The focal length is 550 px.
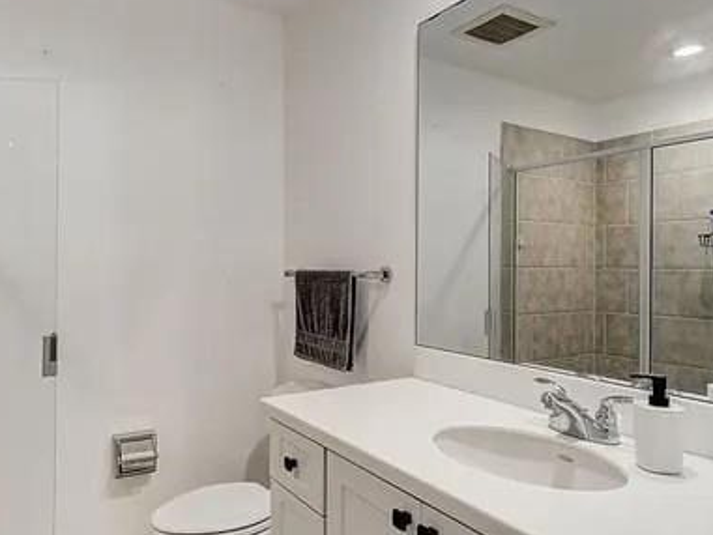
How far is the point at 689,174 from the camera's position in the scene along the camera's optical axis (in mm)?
1203

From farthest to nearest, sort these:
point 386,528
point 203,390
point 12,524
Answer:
point 203,390, point 12,524, point 386,528

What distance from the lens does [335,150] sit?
2.19m

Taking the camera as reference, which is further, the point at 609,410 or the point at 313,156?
the point at 313,156

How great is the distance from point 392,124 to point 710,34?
948 mm

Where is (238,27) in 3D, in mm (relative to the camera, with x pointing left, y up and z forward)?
(537, 1080, 2388)

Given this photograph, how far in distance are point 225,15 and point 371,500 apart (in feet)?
6.85

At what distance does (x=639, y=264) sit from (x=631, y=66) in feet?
1.51

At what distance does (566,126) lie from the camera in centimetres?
147

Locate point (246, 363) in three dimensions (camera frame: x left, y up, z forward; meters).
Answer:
(0.50, -0.43, 2.44)

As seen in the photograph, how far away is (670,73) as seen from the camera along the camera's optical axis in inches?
48.9

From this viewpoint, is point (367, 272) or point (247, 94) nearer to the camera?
point (367, 272)

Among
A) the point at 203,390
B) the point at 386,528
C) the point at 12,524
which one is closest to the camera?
the point at 386,528

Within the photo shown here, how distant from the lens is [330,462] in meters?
1.26

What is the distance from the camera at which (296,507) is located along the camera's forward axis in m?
1.40

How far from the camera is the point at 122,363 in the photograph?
211cm

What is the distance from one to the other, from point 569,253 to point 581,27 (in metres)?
0.58

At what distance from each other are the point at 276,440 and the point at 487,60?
4.08ft

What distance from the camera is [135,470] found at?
82.3 inches

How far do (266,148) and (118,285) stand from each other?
2.95 ft

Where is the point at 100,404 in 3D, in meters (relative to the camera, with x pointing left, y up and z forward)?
(1.00, -0.53, 2.06)

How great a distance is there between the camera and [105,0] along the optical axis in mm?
2065

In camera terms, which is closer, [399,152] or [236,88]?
[399,152]
